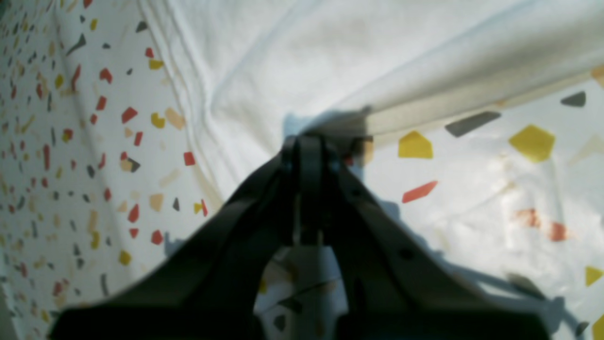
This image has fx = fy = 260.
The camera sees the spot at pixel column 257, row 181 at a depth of 9 centimetres.
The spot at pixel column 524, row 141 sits 9 centimetres from the camera.
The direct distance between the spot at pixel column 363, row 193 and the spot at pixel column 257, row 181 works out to 4 centimetres.
